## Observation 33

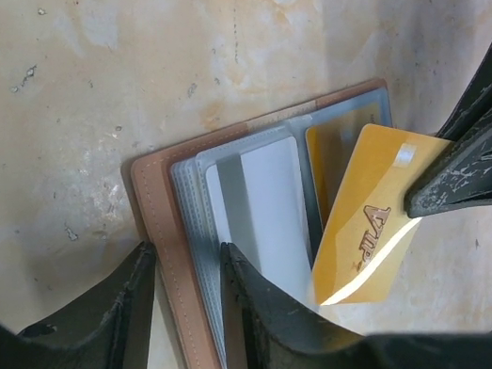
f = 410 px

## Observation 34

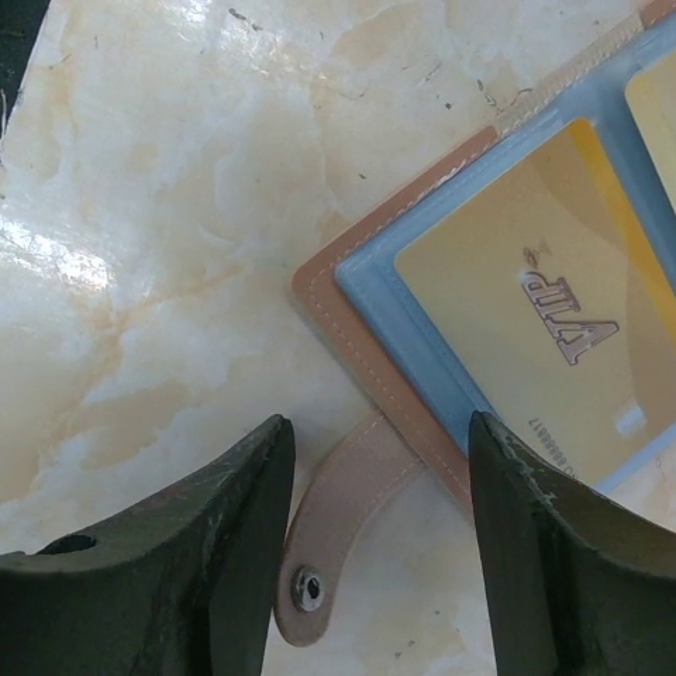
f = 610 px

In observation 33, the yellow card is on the right.
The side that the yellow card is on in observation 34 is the right.
